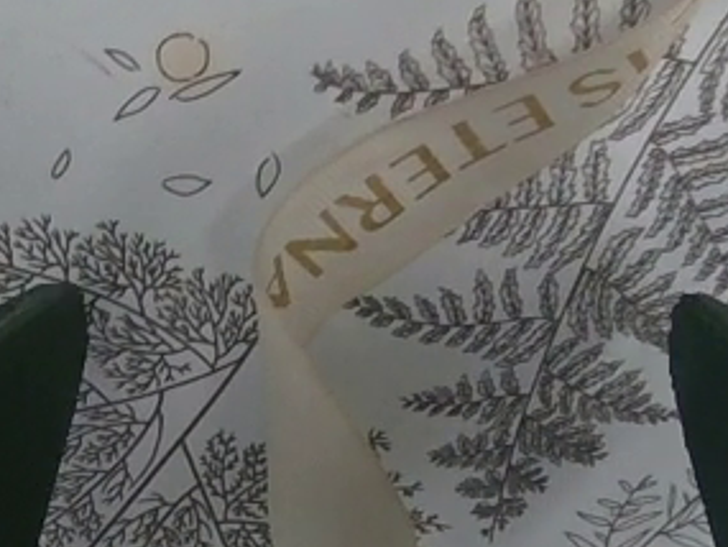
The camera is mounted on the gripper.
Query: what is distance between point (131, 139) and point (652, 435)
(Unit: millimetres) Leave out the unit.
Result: 100
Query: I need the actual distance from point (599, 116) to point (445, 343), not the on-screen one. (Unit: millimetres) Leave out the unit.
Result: 44
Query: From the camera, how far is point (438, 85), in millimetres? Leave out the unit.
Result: 145
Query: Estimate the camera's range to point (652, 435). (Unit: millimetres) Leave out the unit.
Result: 174
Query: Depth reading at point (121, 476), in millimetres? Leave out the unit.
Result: 171
